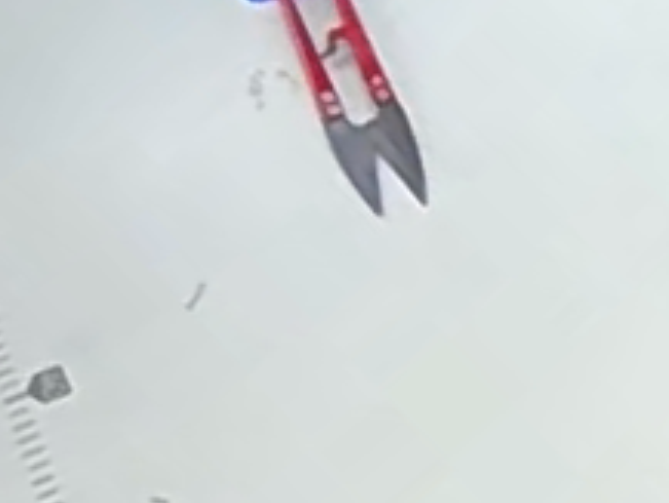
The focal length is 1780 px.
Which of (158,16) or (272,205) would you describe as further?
(158,16)

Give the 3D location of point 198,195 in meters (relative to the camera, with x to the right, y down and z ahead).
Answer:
(-0.041, -0.017, 0.544)

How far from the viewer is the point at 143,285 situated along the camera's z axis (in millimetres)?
542

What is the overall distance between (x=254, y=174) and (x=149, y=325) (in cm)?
5.7

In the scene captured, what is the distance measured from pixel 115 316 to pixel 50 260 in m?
0.036

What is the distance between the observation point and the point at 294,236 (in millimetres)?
548

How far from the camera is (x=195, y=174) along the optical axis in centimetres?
55.0

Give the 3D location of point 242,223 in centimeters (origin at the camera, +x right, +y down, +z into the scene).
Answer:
(-2.8, -0.8, 54.4)

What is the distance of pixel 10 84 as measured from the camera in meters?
0.594

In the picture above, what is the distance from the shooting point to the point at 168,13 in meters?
0.607

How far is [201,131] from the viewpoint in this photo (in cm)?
56.9

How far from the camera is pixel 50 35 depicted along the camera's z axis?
0.609 meters

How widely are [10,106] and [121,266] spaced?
80 millimetres

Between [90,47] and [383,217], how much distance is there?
0.118m

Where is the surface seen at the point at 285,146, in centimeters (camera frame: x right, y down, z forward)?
(-1.6, -3.3, 57.0)

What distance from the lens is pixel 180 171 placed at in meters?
0.549

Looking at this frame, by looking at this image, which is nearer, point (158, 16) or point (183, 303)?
point (183, 303)

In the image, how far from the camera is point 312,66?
0.595 metres

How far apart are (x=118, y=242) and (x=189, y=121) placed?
0.157 feet

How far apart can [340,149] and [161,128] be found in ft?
0.187
